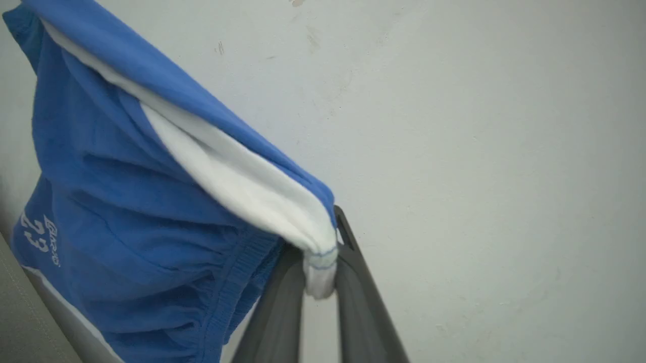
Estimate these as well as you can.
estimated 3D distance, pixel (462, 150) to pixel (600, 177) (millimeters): 116
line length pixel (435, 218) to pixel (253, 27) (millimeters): 256
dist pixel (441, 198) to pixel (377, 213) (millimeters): 59
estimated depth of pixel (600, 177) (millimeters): 200
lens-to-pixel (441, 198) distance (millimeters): 225
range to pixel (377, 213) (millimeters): 236
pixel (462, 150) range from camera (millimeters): 219
